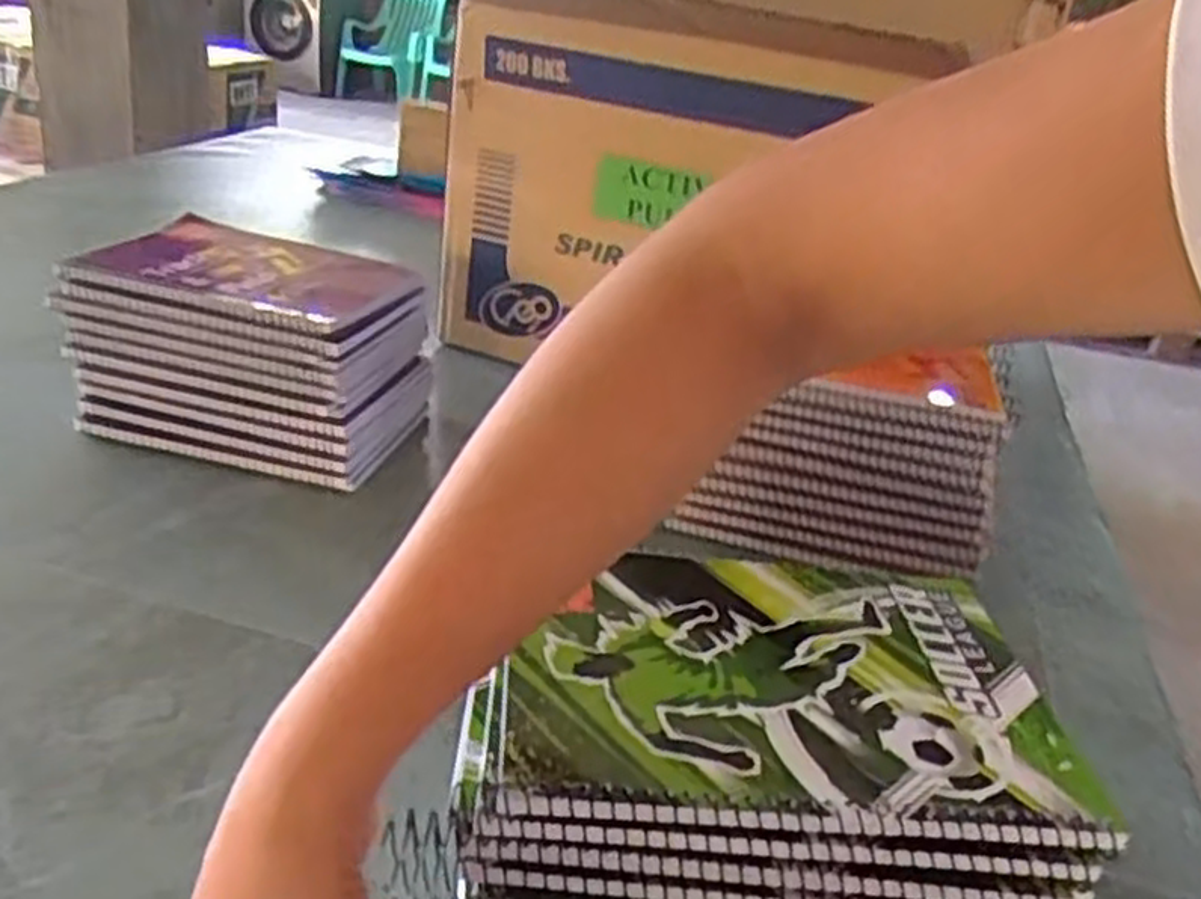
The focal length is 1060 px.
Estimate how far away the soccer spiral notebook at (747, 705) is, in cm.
38.8
